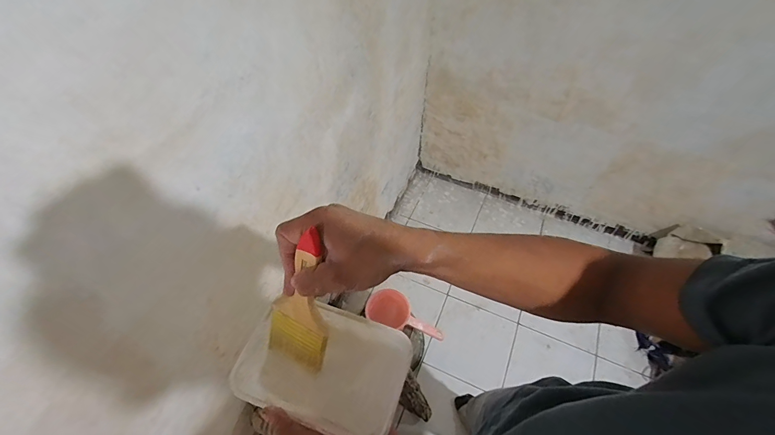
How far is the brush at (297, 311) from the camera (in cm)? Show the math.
Edge pixels: (313, 226), (313, 372)
True span across the line of sight ~ 14.5 cm
Span in pixels = 372 - 226 = 146 px
Focal length ~ 360 px
Depth = focal length * true span / span in pixels = 360 * 14.5 / 146 = 35.8 cm
